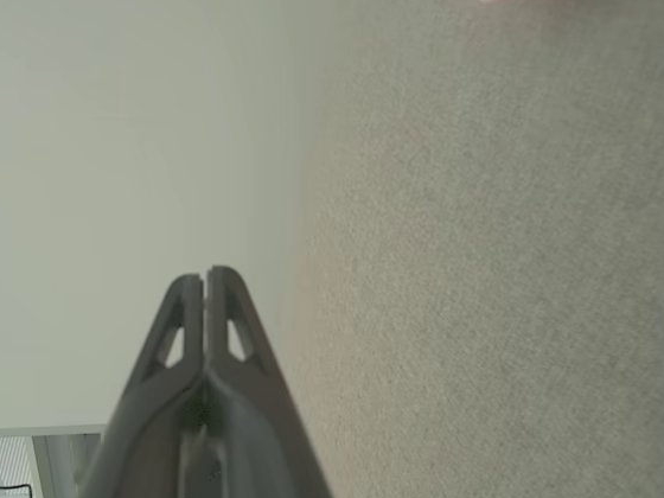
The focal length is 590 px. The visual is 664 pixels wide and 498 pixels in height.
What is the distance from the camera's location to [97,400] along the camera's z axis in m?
0.86

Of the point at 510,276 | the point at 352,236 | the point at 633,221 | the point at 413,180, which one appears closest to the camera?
the point at 633,221

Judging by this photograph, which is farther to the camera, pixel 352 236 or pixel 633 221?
pixel 352 236

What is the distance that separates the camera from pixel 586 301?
18.7 cm

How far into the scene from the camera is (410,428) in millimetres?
298

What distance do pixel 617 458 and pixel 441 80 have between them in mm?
146

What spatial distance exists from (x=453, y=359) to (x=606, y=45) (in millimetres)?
133

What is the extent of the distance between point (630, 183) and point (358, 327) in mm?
205

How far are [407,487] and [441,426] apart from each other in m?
0.06

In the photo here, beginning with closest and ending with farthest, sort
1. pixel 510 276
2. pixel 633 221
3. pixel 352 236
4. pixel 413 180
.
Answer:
pixel 633 221, pixel 510 276, pixel 413 180, pixel 352 236

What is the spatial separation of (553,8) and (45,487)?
1143 mm

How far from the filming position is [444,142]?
0.25 m

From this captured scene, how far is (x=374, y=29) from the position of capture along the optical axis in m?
0.32

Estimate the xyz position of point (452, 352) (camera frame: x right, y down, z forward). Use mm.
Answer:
(46, 41, 254)

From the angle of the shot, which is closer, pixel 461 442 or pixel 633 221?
pixel 633 221

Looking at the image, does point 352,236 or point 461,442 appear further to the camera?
point 352,236

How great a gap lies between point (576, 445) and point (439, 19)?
163 millimetres

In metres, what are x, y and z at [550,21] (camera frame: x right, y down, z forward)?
(0.065, -0.069, 0.188)

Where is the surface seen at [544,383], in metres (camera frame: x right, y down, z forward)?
(0.065, 0.041, 0.206)

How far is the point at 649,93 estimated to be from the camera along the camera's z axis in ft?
0.52

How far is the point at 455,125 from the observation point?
0.796ft

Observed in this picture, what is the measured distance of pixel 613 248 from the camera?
6.91 inches

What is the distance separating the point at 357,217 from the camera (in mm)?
349
